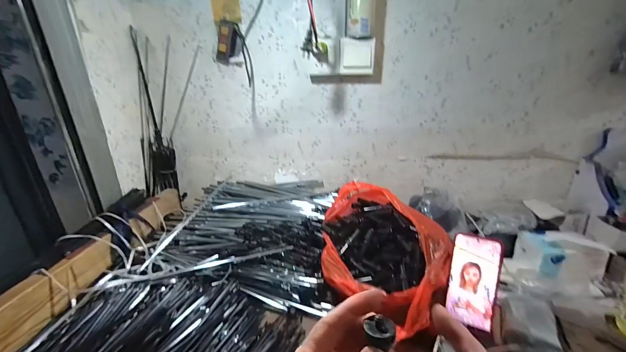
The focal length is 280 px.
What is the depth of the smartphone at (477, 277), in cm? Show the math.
Opposite edges: (480, 237), (467, 326)
Physical span across the line of sight ~ 15.9 cm
Span in the image = sqrt((480 - 467)**2 + (326 - 237)**2) = 90 px
Distance = focal length * physical span / span in the image = 280 * 15.9 / 90 = 49.5 cm
